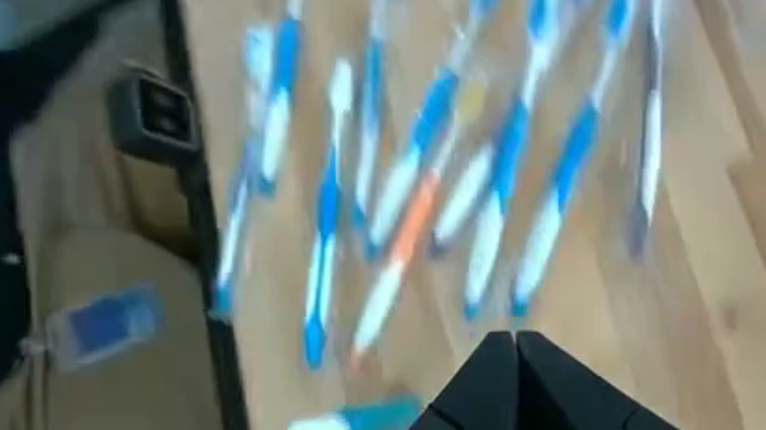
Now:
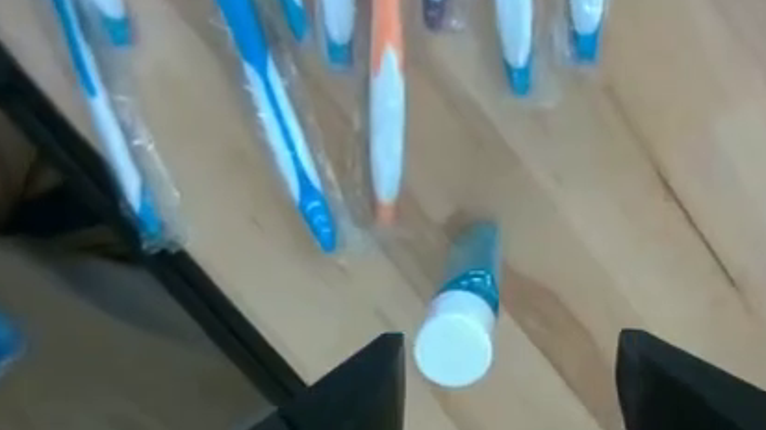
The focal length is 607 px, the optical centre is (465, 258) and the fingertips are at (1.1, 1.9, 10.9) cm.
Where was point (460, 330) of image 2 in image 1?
out of view
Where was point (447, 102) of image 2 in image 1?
[422, 308]
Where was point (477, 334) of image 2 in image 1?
out of view
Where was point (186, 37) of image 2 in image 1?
[297, 205]
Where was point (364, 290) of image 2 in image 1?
[321, 404]
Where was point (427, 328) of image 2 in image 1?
[295, 426]
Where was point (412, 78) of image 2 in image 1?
[406, 285]
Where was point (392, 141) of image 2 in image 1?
[375, 317]
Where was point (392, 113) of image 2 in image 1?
[382, 301]
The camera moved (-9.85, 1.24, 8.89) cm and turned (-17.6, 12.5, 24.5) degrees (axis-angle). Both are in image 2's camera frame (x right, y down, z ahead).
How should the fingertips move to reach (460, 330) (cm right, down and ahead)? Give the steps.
Match in image 1: out of view, so can't triangulate
Depth ≈ 16.2 cm
Right of the camera = (x - centre x) · depth / focal length = (460 - 465) · 16.2 / 607 = -0.1 cm
Down from the camera = (y - centre y) · depth / focal length = (330 - 258) · 16.2 / 607 = 1.9 cm
From the fingertips = (right, down, depth) - fingertips = (-0.1, 1.9, 16.2) - (1.1, 1.9, 10.9) = (-1.2, 0.0, 5.3) cm
Between the fingers? no
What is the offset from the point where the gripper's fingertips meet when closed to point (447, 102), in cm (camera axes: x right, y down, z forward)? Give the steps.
Match in image 1: (422, 308)
Lens distortion: small
Corrected for the turn = (422, 308) rotated by (17.6, -12.5, -24.5) degrees = (271, 166)
Shift in x = 271 - 447 = -176 px
Pixels from centre = 271 - 465 = -194 px
Depth = (focal length · move right - pixels from centre · move ahead) / shift = (607 · (-9.85) - (-194) · 8.89) / (-176) = (-5978.95 - (-1724.66)) / (-176) = -4254.29 / (-176) = 24.2 cm
Right of the camera = (x - centre x) · depth / focal length = (447 - 465) · 24.2 / 607 = -0.7 cm
Down from the camera = (y - centre y) · depth / focal length = (102 - 258) · 24.2 / 607 = -6.2 cm
From the fingertips = (right, down, depth) - fingertips = (-0.7, -6.2, 24.2) - (1.1, 1.9, 10.9) = (-1.8, -8.1, 13.3) cm
Between the fingers? no
